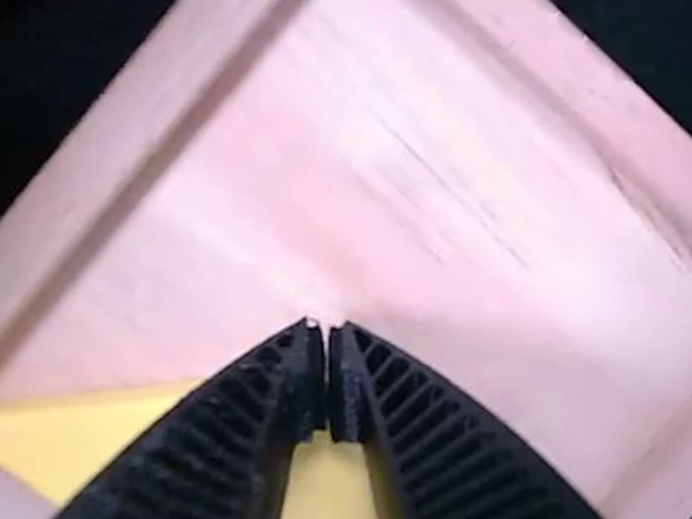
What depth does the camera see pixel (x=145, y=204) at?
I'd say 12.7 cm.
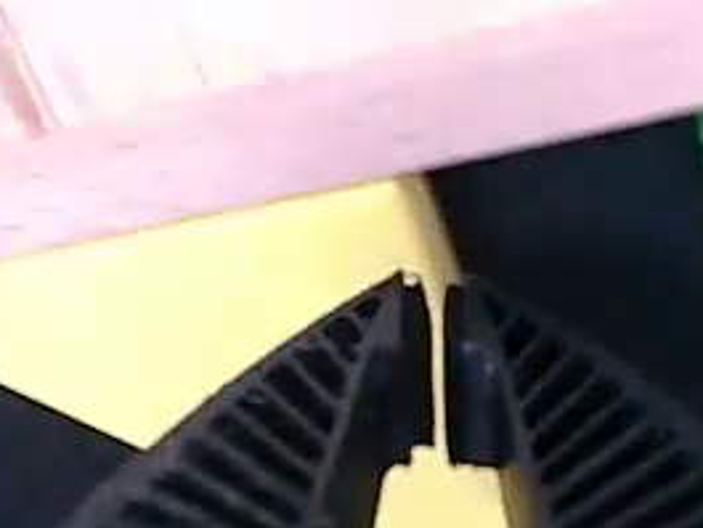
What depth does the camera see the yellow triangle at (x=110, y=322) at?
I'd say 15.8 cm.
